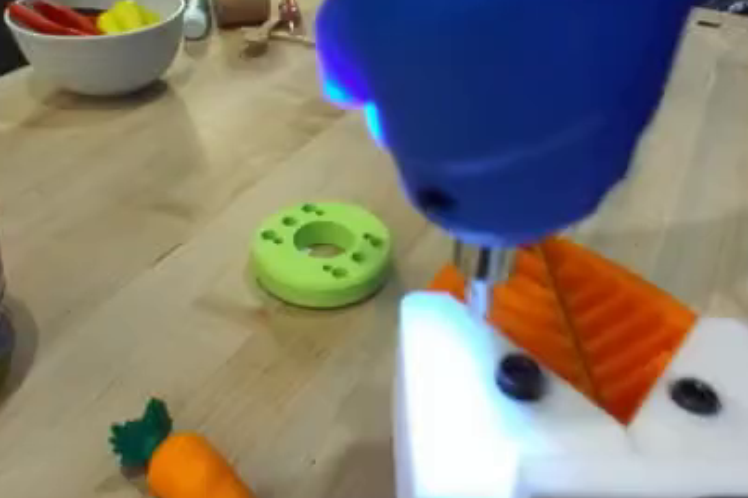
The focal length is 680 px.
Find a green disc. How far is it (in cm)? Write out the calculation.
Pixel: (320, 242)
Edge pixels: (251, 255), (390, 255)
Size in pixels = 390 - 251 = 139 px
Actual size ≈ 8.5 cm
Distance from the camera = focal length × actual size / size in pixels = 680 × 8.5 / 139 = 41.6 cm
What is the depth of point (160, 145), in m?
0.548
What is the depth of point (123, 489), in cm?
30.5
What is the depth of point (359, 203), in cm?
49.2
